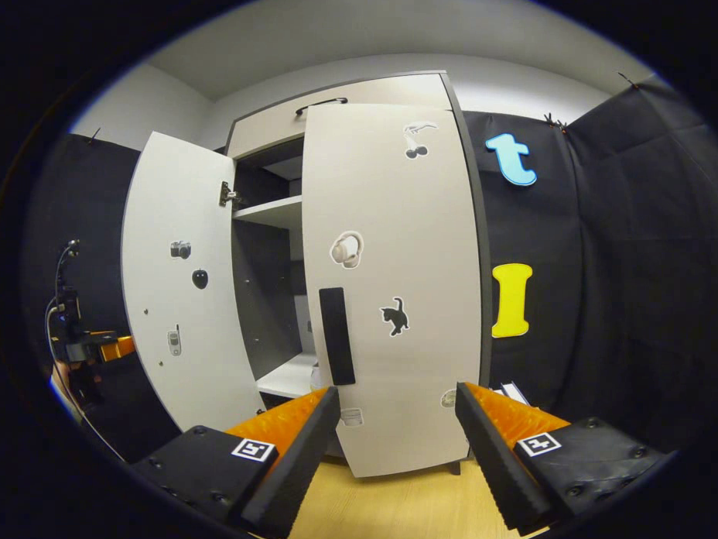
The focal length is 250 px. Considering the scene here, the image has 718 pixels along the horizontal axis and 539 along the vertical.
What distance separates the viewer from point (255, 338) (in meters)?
0.54

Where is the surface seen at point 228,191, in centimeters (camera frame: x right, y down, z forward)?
(-28.9, -19.1, 46.5)

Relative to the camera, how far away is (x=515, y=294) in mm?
793

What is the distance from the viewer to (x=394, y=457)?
370 millimetres

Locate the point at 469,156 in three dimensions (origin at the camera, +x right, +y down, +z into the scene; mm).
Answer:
(177, -217, 345)

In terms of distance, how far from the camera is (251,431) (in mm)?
81

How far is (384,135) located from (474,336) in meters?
0.40

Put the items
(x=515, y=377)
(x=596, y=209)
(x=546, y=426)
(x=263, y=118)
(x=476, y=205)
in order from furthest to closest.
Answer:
(x=515, y=377) → (x=596, y=209) → (x=263, y=118) → (x=476, y=205) → (x=546, y=426)

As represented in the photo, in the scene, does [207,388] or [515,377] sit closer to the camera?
[207,388]

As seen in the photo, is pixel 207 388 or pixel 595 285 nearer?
pixel 207 388

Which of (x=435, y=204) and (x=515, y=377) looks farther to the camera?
(x=515, y=377)

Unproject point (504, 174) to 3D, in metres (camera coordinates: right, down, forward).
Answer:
(0.555, -0.431, 0.782)

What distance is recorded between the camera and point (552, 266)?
75.1 cm

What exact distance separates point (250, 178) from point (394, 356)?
0.56 meters

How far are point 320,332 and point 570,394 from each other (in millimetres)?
1144

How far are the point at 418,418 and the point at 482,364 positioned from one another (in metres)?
0.16

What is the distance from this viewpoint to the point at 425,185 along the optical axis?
0.35 m

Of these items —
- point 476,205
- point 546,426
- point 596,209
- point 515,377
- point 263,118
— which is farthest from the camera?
point 515,377

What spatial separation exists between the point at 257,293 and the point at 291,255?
222mm

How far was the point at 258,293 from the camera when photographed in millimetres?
584

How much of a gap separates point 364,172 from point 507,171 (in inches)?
29.93

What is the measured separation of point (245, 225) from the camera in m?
0.55

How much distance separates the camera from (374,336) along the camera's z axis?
361 millimetres
